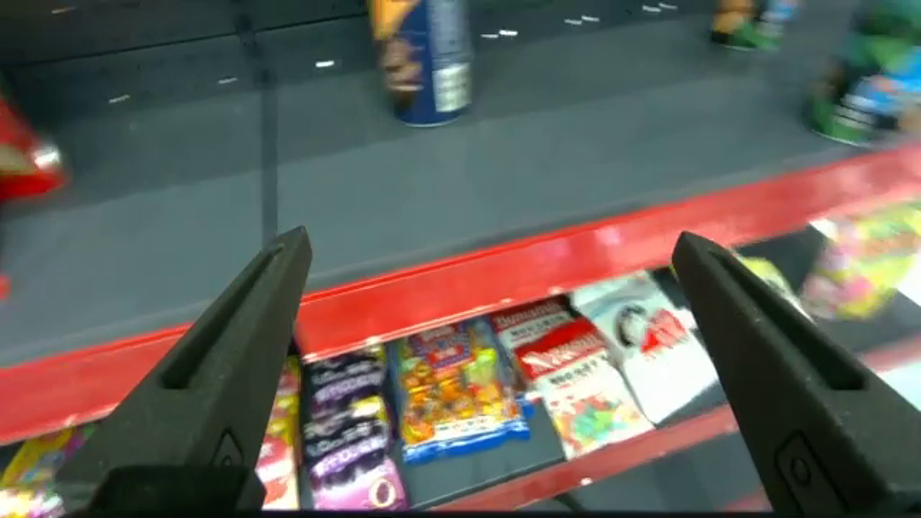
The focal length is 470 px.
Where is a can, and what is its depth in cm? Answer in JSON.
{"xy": [420, 28], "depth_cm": 33.5}
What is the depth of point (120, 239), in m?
0.31
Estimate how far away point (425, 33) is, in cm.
33.8
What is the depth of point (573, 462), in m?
0.60
